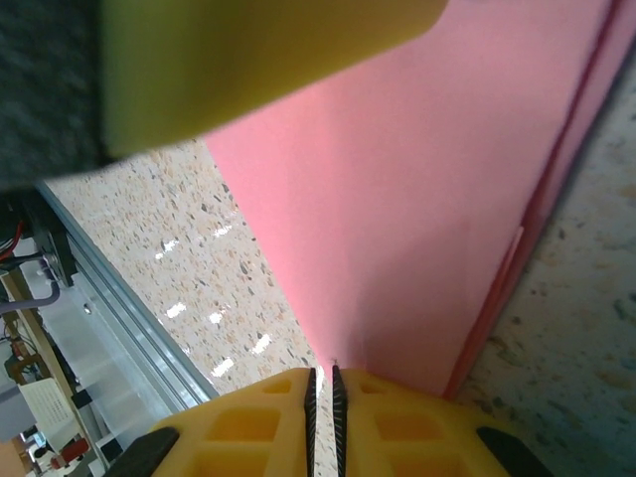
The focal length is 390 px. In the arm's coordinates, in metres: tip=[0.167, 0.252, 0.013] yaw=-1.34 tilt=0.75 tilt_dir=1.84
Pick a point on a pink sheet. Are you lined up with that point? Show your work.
Pink sheet: at (383, 184)
Where the gripper would land, going straight down: (347, 367)
Error right in the picture ≈ 0.008 m
Error up in the picture ≈ 0.051 m
Picture right, in the arm's axes = (cos(yaw), sin(yaw)) = (cos(-1.34), sin(-1.34)) = (0.229, -0.973)
Picture up, in the arm's axes = (-sin(yaw), cos(yaw)) = (0.973, 0.229)
Move = error right × picture right + error up × picture up = 0.008 × (0.229, -0.973) + 0.051 × (0.973, 0.229) = (0.051, 0.004) m
Goal = tip + move = (0.167, 0.252) + (0.051, 0.004) = (0.218, 0.256) m
Length of the move = √(0.051² + 0.004²) = 0.051 m
Lined up (within 0.02 m)? 0.051 ≥ 0.02, so no
